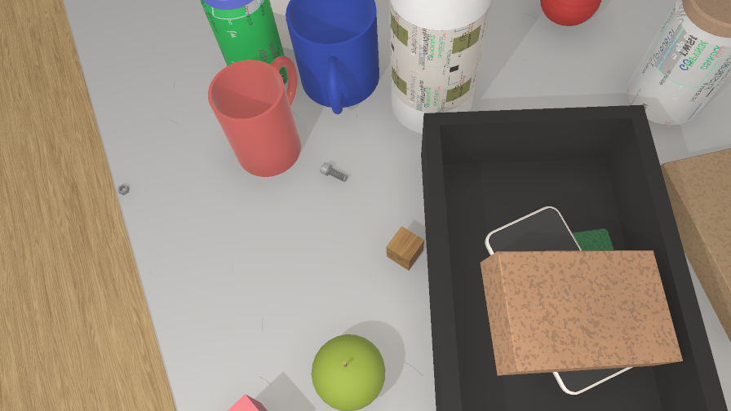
> Taking depth into account, what's the distance between the mug at (x=335, y=57) and the cube at (x=405, y=248)? (in inches) Leave out the unit.
7.7
> Find the distance between the spot at pixel (x=331, y=211) and the camera. (in inches) Leave out the unit.
22.2
> how far between the box at (x=577, y=311) and the spot at pixel (x=427, y=158)
(in inches) Leave out the unit.
7.1
> How far does the spot at pixel (x=671, y=403) sit from the spot at pixel (x=552, y=332)? (in inches) Leave out the unit.
5.5
